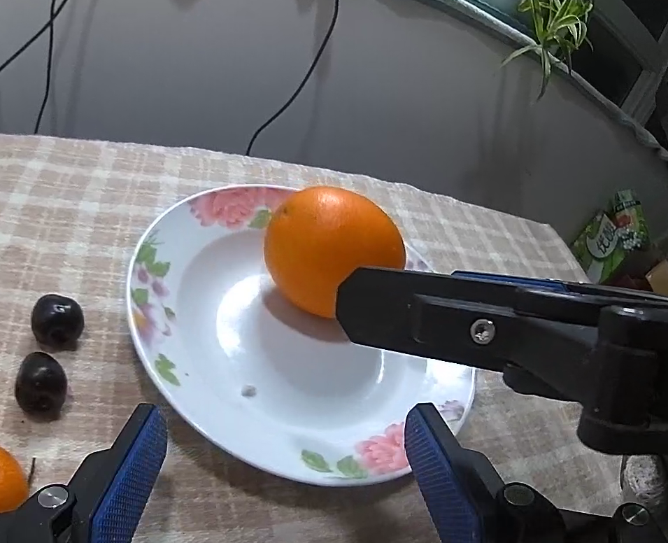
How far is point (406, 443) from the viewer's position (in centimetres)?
11.5

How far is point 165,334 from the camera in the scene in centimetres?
16.6

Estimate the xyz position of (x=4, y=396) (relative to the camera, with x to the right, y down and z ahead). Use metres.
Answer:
(-0.137, 0.051, 0.136)

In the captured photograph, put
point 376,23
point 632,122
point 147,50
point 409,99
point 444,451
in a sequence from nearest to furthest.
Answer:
point 444,451, point 147,50, point 376,23, point 409,99, point 632,122

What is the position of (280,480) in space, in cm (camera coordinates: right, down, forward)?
(-2.1, 8.6, 16.3)

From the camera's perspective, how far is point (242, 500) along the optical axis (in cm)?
15.0

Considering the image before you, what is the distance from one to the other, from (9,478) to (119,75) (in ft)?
1.364

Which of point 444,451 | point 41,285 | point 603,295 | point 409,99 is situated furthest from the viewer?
point 409,99

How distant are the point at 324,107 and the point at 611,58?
5.543 feet

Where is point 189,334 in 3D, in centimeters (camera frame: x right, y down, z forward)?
(-6.3, 2.8, 18.0)

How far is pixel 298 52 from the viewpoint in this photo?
0.429 metres

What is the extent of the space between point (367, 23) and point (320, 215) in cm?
34.1

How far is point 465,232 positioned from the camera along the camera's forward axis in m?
0.394

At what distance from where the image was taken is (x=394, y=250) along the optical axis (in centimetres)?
20.5

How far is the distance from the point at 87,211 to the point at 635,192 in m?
0.998

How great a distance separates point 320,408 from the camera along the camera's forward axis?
194 mm

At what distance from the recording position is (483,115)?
556 millimetres

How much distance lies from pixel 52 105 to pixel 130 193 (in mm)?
248

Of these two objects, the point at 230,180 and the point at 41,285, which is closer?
the point at 41,285

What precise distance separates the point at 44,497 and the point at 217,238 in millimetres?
175

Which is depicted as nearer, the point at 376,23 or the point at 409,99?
the point at 376,23

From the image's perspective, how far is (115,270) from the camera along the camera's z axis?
8.22 inches
